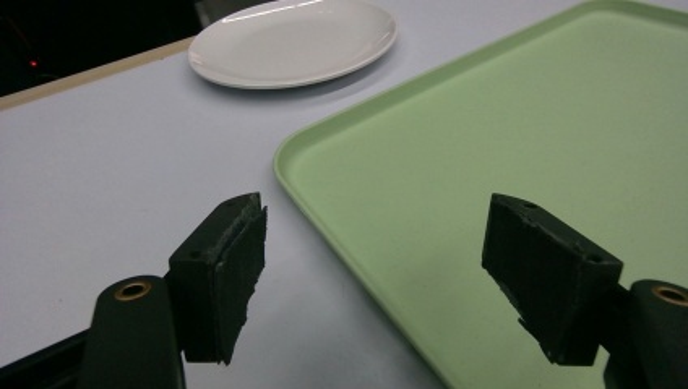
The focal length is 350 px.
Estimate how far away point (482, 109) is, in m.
0.260
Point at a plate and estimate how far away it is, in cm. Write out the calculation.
Location: (289, 44)
Edges: (188, 54), (396, 31)
Size in pixels = sqrt((396 - 188)**2 + (54 - 31)**2) = 209 px
Real size ~ 20.3 cm
Distance from the camera = focal length * real size / size in pixels = 350 * 20.3 / 209 = 34.0 cm
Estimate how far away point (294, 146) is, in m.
0.236
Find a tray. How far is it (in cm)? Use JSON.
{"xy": [542, 122], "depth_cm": 24.5}
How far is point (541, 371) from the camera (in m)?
0.141
